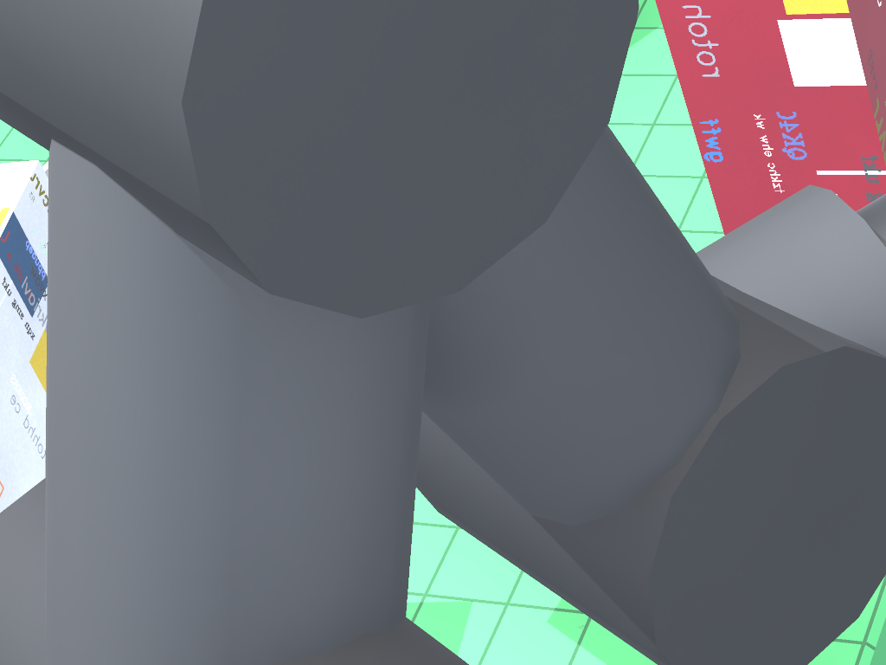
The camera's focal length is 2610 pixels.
Tell me the distance from the viewpoint to the point at <654, 223>. I need it in millimetres. Just the number.
566

I need the depth offset of the point at <629, 649> relative to the point at <758, 375>, please. I need it in millimetres. Just the number.
109

what depth is the point at <319, 471> at
I need it in millimetres. Just the number.
474

how far is it the point at <543, 2> to the point at <654, 223>
I need it in millimetres. Just the number.
131

How far is the point at <366, 223> from where the picture was taken? I need it in millimetres. Just the number.
437

The point at <316, 404>: less than 720 mm from camera? Answer yes or no.
yes

Estimate the camera's range to the point at <543, 2>. I need it in millimetres. Just the number.
443

